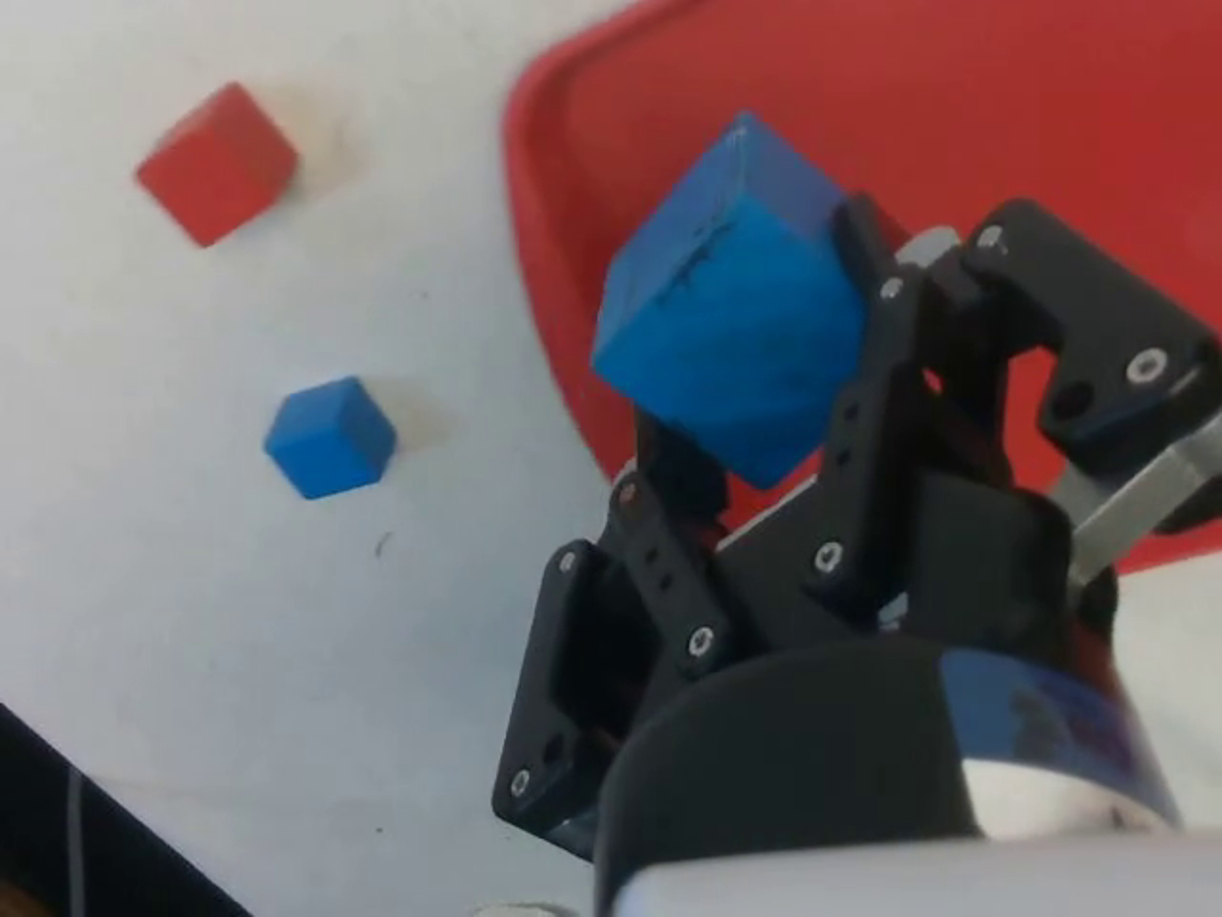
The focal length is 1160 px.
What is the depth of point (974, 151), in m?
0.332
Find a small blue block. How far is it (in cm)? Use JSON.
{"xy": [329, 440], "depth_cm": 38.8}
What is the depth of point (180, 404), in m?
0.419
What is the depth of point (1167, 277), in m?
0.355
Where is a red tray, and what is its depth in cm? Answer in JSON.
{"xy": [944, 106], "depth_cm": 32.4}
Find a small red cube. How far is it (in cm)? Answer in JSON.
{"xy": [222, 163], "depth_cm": 32.3}
